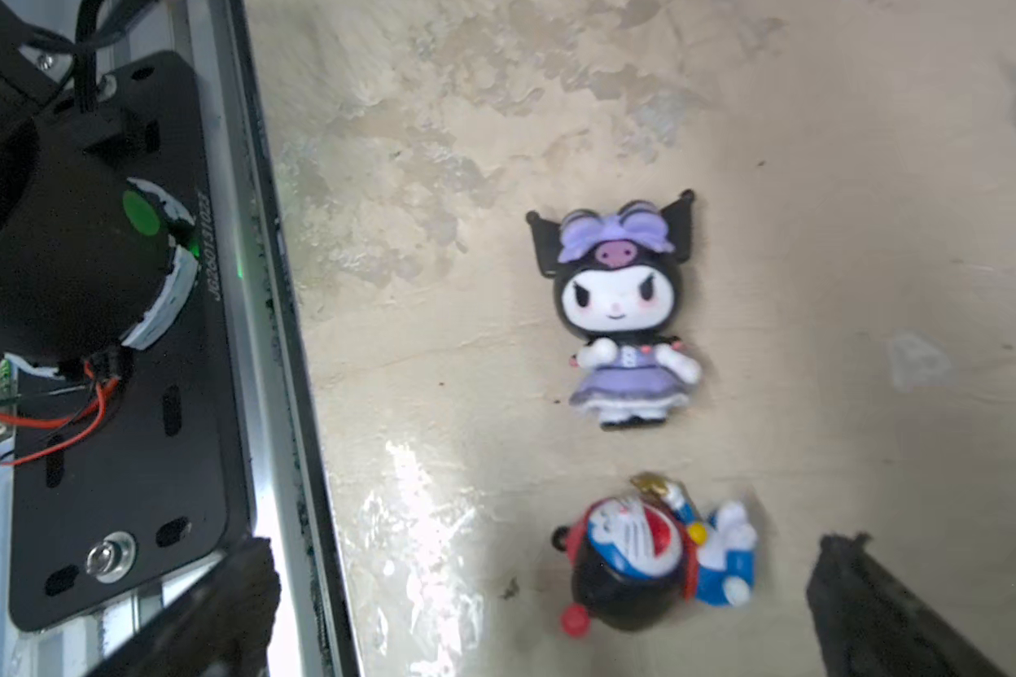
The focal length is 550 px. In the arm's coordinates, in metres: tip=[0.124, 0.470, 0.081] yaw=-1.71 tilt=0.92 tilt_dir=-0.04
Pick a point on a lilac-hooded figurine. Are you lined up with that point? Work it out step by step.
Lilac-hooded figurine: pixel (612, 260)
Spot straight below the gripper: (565, 566)
Offset right in the picture ≈ 0.015 m
Offset up in the picture ≈ 0.070 m
Picture right, in the arm's axes = (cos(yaw), sin(yaw)) = (cos(-1.71), sin(-1.71)) = (-0.139, -0.990)
Picture up, in the arm's axes = (-sin(yaw), cos(yaw)) = (0.990, -0.139)
Move = offset right × picture right + offset up × picture up = 0.015 × (-0.139, -0.990) + 0.070 × (0.990, -0.139) = (0.067, -0.025) m
Target = tip + move = (0.124, 0.470) + (0.067, -0.025) = (0.191, 0.445) m
Distance to move = √(0.067² + (-0.025)²) = 0.072 m
Lined up (within 0.02 m)? 0.072 ≥ 0.02, so no
